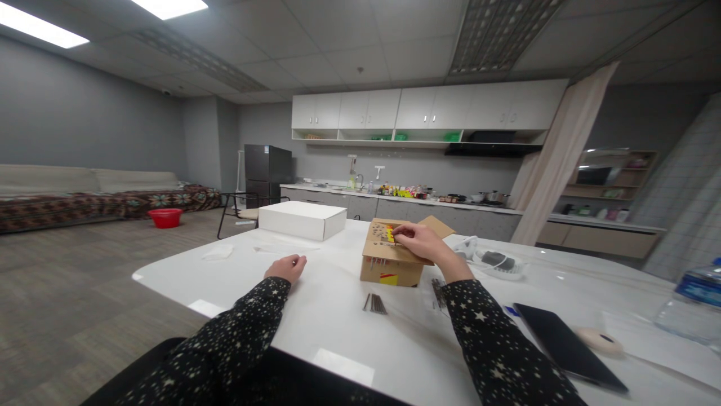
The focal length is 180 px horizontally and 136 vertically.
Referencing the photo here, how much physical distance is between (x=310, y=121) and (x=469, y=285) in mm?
3081

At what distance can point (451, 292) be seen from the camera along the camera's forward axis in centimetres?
27.7

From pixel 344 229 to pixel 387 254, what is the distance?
1.993 ft

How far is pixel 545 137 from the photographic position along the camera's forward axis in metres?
1.858

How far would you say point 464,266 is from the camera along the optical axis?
293mm

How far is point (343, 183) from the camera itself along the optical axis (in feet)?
10.096

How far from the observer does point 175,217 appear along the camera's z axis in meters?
2.487

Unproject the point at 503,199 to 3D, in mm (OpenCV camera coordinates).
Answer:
(1956, -116, 2407)

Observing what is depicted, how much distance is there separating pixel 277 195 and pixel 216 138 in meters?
1.953

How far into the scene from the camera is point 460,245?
0.697 metres

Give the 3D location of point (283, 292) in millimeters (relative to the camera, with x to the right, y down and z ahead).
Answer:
(-156, 235, 361)

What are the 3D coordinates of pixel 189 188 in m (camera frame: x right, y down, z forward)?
(-3.599, -0.495, 3.747)

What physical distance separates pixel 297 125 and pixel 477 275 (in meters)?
3.238

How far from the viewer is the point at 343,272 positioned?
1.634ft

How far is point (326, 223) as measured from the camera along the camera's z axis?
2.368 ft

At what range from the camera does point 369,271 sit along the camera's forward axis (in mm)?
456
